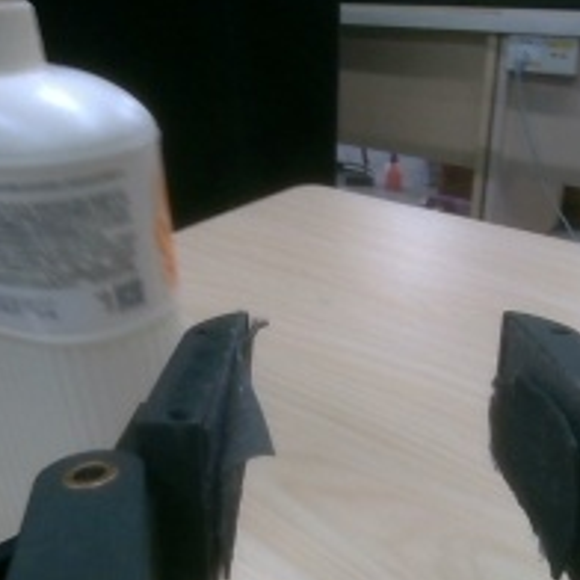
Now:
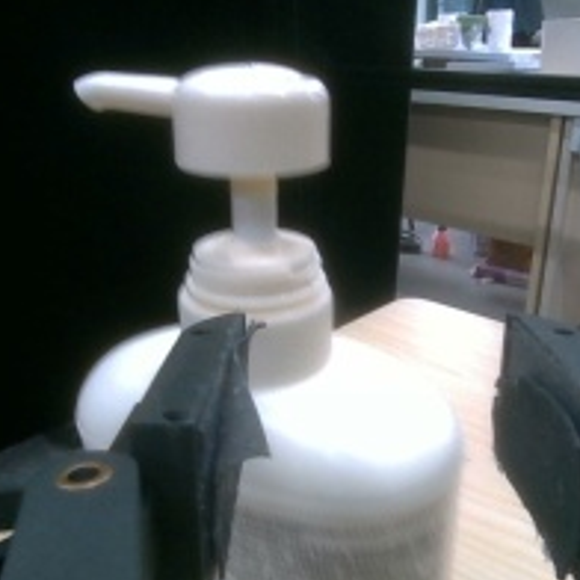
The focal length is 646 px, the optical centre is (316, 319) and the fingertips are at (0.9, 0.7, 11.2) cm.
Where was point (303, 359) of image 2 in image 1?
[0, 54]
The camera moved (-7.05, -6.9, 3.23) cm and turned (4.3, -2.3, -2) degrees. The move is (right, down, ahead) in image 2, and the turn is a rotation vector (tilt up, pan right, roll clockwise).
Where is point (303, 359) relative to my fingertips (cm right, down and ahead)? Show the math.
In image 1: (0, 54)
Lens distortion: small
Corrected for the turn = (0, 54) rotated by (-4.3, 2.3, 2) degrees = (48, 103)
Parallax in y = 103 − 359 = -256 px
Pixels from centre = 103 − 319 = -216 px
Depth = (focal length × move down − pixels from centre × move ahead) / parallax = (646 × (-6.9) − (-216) × 3.23) / (-256) = (-4457.4 − (-697.68)) / (-256) = -3759.72 / (-256) = 14.7 cm
Right of the camera = (x − centre x) × depth / focal length = (303 − 316) × 14.7 / 646 = -0.3 cm
Down from the camera = (y − centre y) × depth / focal length = (359 − 319) × 14.7 / 646 = 0.9 cm
From the fingertips = (right, down, depth) − fingertips = (-0.3, 0.9, 14.7) − (0.9, 0.7, 11.2) = (-1.2, 0.2, 3.5) cm
Would closing now pinch that exact spot? no
